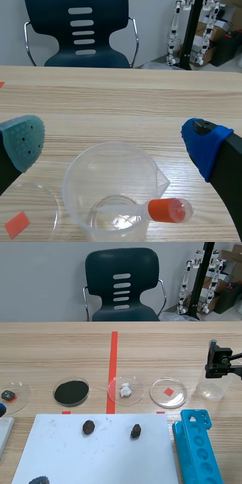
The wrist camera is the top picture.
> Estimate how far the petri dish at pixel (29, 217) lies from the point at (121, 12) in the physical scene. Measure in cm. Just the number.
96.5
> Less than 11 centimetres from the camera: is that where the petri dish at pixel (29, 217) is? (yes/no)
no
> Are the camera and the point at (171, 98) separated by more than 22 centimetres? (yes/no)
yes
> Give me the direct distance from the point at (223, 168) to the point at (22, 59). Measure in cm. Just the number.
121.1
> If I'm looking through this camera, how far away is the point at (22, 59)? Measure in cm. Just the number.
109.0
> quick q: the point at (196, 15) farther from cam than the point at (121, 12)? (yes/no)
yes
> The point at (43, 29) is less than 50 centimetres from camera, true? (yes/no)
no
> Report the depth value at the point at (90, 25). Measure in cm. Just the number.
99.4
